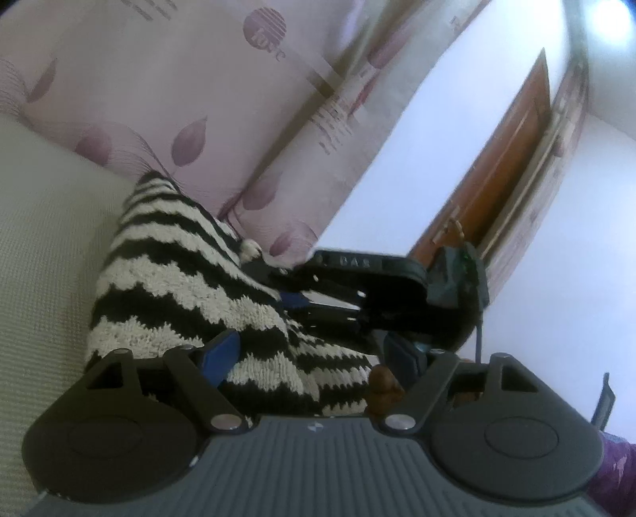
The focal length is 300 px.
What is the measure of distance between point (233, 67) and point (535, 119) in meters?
1.595

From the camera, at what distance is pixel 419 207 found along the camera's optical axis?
897mm

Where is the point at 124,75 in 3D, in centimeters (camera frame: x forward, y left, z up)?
(28.0, 26.2, 26.3)

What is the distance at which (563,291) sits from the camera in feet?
4.030

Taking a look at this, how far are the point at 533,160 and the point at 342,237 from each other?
129.6 cm

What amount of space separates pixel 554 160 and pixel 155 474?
1.883 metres

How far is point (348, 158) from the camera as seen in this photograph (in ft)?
1.954

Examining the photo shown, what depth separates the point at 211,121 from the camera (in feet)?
1.358

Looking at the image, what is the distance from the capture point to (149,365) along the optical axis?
0.263 feet

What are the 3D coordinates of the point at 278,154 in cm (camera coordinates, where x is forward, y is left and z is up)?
(51.9, 6.9, 20.8)

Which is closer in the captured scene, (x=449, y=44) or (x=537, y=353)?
(x=449, y=44)

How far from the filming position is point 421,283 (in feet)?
0.657

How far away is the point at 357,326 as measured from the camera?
0.244m

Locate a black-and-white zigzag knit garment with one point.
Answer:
(179, 278)

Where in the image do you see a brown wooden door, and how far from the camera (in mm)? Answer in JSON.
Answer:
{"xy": [505, 159], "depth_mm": 1111}

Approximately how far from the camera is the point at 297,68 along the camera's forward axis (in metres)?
0.434

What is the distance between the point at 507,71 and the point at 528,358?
4.688ft

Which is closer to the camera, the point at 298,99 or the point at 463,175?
the point at 298,99

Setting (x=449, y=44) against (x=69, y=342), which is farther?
(x=449, y=44)
